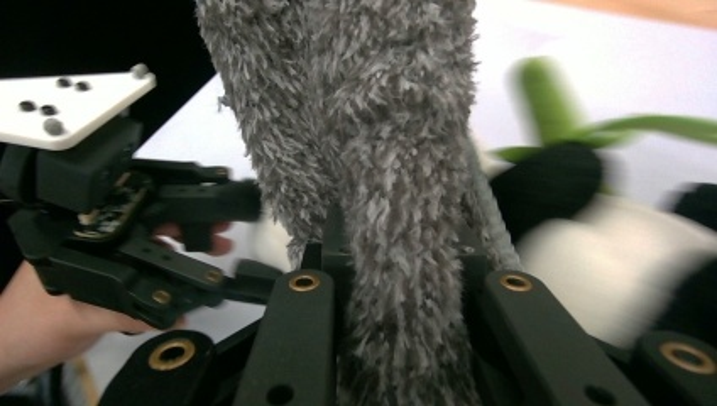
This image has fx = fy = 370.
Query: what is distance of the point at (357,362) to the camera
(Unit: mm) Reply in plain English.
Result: The point at (357,362) is at a depth of 74 millimetres.
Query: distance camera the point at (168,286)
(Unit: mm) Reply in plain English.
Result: From where the picture was taken, the point at (168,286) is about 159 millimetres away.
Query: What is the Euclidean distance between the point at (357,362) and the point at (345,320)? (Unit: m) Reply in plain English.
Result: The segment joining the point at (357,362) and the point at (345,320) has a length of 0.009 metres.
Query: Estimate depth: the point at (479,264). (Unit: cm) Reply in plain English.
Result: The point at (479,264) appears at a camera distance of 8.0 centimetres.
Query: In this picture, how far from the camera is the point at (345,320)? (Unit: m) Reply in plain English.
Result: The distance from the camera to the point at (345,320) is 0.078 metres.
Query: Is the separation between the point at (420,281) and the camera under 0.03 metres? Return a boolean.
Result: False
